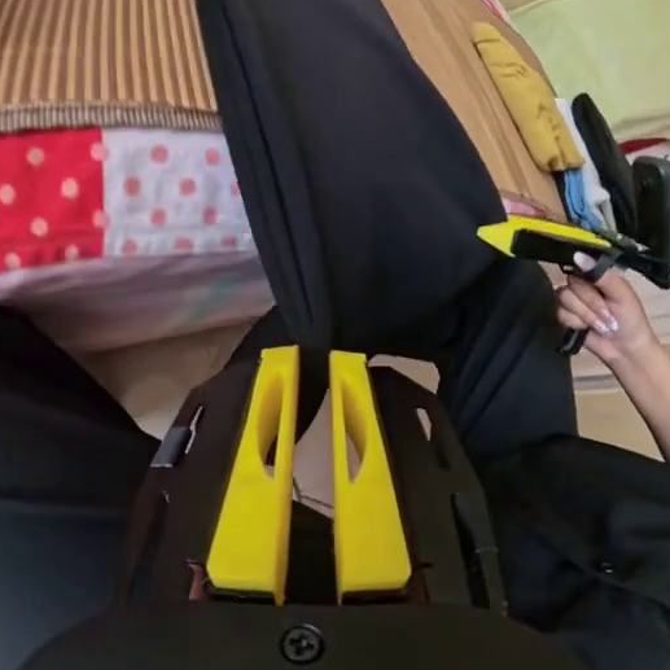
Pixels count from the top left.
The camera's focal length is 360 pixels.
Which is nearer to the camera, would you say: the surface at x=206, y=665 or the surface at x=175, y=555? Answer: The surface at x=206, y=665 is closer.
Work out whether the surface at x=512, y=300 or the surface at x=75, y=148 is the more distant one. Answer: The surface at x=512, y=300 is further away.
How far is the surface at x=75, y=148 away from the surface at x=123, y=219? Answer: That's roughly 4.0 centimeters.
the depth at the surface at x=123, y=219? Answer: Somewhere near 14.7 centimeters.
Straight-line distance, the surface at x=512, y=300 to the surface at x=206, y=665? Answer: That's roughly 50.1 centimeters.
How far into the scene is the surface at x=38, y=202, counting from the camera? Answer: The surface at x=38, y=202 sits about 11.6 centimeters away.
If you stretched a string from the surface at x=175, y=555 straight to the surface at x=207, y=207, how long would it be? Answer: Around 16.2 centimeters.
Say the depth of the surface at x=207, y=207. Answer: Maybe 17.4 centimeters.
